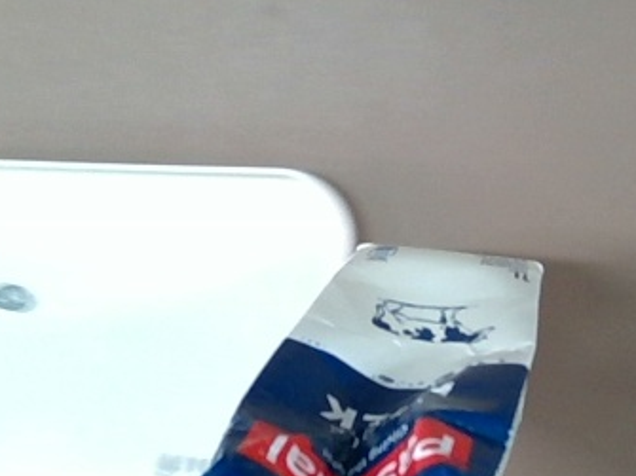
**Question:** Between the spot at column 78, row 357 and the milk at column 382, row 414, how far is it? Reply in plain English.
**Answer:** Approximately 0.325 m.

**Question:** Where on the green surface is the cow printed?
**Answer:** The cow is printed on a white area, not a green one.

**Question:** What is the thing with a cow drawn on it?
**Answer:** A milk package

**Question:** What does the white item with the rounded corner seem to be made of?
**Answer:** Smooth plastic, by the look of it

